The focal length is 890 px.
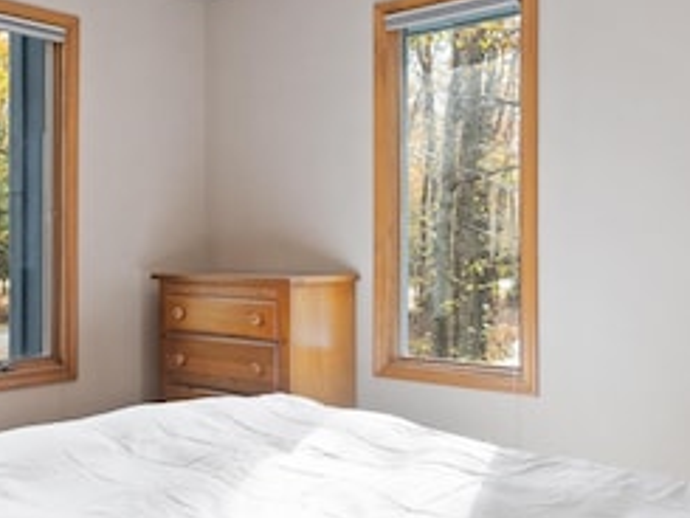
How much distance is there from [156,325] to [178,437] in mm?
2050

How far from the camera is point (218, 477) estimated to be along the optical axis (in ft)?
6.32

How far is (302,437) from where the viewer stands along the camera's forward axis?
7.43 feet

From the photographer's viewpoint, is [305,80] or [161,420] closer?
[161,420]

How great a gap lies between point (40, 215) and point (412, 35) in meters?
1.79

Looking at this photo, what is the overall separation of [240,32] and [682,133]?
210 cm

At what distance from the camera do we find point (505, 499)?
185 cm

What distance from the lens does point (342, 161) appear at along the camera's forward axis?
3927 millimetres

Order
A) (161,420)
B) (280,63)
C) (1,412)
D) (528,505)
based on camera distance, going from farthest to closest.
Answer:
(280,63) > (1,412) > (161,420) > (528,505)

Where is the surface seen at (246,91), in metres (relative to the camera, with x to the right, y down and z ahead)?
(-0.49, -0.81, 4.25)

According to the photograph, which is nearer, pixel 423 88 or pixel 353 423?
pixel 353 423

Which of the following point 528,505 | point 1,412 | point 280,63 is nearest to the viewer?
point 528,505

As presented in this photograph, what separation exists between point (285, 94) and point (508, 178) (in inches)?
45.1

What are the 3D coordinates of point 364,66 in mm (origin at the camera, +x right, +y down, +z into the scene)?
(68, -830, 3844)

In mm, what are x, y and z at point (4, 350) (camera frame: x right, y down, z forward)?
(-1452, 391, 3620)

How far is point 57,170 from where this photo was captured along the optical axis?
3.76 meters

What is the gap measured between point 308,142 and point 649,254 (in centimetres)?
154

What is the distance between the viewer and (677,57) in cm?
311

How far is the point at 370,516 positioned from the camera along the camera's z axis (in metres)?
1.74

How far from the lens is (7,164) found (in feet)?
11.8

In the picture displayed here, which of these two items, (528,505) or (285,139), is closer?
(528,505)

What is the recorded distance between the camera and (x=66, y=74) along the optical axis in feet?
12.3

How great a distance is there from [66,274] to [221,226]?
0.89 meters
